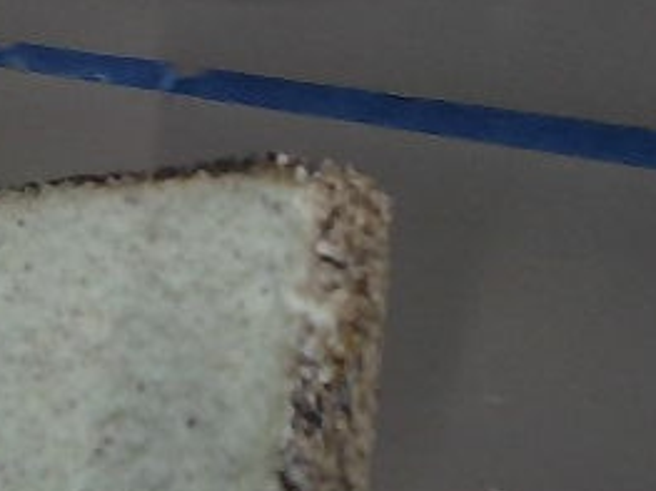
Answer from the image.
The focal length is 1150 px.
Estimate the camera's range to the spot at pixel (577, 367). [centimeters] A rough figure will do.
31 cm
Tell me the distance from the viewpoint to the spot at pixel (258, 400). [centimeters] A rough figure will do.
15 cm
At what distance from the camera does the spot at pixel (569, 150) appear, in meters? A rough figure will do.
0.32 m
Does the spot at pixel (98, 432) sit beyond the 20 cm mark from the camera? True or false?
false
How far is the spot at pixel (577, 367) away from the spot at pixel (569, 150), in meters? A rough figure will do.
0.06 m
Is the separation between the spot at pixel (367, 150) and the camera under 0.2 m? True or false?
false
